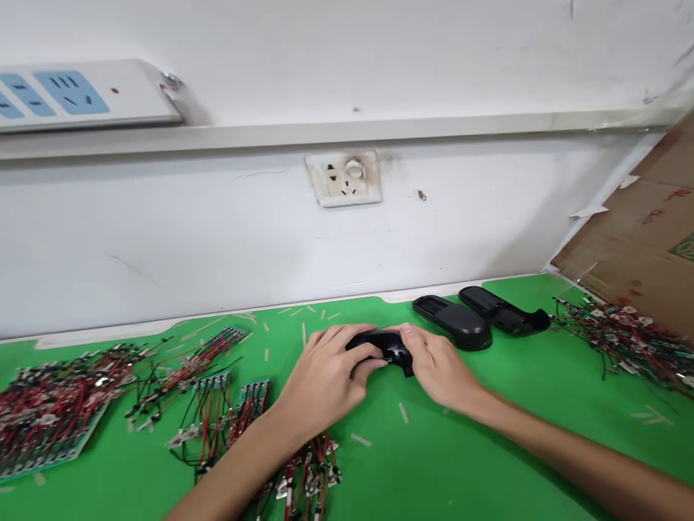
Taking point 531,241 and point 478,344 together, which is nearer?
point 478,344

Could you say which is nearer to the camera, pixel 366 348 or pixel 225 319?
pixel 366 348

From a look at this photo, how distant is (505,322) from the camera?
1.029 feet

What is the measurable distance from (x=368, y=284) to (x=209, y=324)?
0.918 feet

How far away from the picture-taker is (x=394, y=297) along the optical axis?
16.52 inches

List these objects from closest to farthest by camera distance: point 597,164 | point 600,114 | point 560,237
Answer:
point 600,114, point 597,164, point 560,237

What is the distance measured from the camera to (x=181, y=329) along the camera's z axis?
427 millimetres

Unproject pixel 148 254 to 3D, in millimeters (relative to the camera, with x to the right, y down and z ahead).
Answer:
(-282, -13, 389)

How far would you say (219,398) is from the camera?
304 millimetres

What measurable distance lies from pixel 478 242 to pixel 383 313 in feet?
0.80

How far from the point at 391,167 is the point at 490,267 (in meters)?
0.33

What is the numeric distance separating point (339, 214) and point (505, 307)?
0.33 meters

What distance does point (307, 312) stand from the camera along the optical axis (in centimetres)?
42.0

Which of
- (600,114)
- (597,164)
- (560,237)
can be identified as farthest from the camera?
(560,237)

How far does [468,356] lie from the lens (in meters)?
0.29

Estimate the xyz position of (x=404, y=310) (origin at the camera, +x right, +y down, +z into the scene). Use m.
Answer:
(0.100, 0.115, 0.383)

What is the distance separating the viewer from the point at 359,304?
41.6cm

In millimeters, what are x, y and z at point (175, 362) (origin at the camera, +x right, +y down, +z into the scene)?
(-235, 190, 371)

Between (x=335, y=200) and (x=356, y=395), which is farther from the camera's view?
(x=335, y=200)

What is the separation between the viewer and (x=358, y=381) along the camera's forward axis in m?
0.25

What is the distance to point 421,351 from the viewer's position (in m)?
0.24

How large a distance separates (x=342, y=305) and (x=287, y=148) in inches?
12.49

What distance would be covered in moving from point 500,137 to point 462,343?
0.37 meters
